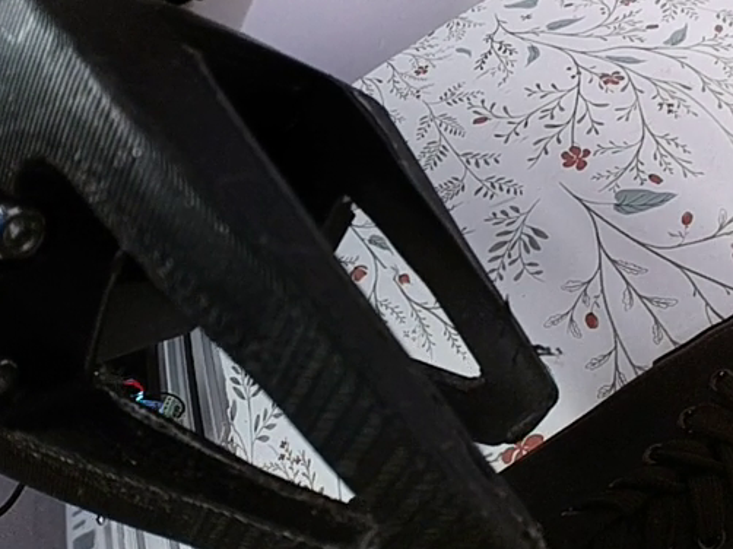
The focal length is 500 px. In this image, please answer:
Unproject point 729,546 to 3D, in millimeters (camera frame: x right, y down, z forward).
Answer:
(97, 75, 96)

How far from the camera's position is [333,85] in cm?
9.4

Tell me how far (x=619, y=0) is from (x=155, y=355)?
45.1 centimetres

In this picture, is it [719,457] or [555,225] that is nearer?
[719,457]

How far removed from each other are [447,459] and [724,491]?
0.115 m

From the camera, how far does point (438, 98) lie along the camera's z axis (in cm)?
35.2

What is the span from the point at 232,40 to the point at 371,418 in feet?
0.208

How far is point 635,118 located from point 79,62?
0.289 meters

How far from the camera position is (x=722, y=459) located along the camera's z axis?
11.0cm

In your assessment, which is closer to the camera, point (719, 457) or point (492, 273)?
point (719, 457)

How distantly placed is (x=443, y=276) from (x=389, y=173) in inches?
0.85

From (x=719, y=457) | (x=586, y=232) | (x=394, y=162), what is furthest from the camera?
(x=586, y=232)

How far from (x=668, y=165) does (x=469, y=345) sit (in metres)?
0.207

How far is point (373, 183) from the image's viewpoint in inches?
3.65

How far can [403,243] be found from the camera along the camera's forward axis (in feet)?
0.298

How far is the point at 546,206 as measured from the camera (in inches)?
9.83

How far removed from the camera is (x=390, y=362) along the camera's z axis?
4.7 centimetres

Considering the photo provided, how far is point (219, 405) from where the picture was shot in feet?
0.938

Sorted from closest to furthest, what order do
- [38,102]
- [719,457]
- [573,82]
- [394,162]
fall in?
[38,102] → [394,162] → [719,457] → [573,82]

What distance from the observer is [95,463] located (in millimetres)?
52

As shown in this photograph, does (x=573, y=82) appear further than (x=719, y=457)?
Yes

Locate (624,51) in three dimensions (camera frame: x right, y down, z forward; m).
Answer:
(0.176, -0.151, 0.285)

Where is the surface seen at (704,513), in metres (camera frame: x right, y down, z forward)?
(0.090, 0.065, 0.102)
